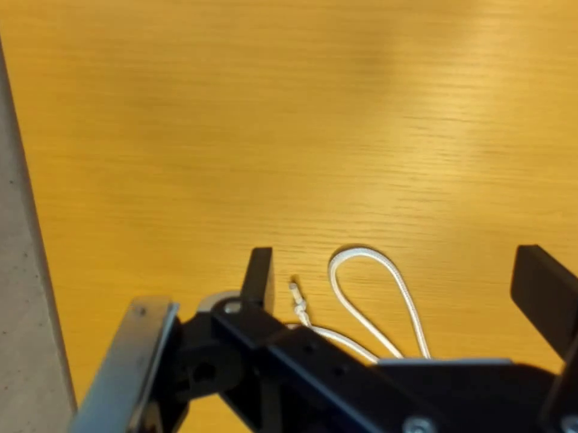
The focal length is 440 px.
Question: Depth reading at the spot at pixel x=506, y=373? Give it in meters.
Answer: The camera is 0.090 meters from the spot at pixel x=506, y=373.

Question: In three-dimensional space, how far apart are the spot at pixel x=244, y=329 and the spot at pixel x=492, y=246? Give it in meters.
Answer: 0.274 meters or so.

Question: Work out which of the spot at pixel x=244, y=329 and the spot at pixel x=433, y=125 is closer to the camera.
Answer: the spot at pixel x=244, y=329

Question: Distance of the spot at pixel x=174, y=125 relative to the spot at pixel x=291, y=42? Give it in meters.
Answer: Best guess: 0.101 meters.

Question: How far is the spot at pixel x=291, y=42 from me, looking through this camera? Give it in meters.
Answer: Looks like 0.290 meters.

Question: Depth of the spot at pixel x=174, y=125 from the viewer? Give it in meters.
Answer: I'd say 0.321 meters.

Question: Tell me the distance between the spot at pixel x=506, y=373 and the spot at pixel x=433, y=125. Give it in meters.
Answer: ~0.236 meters

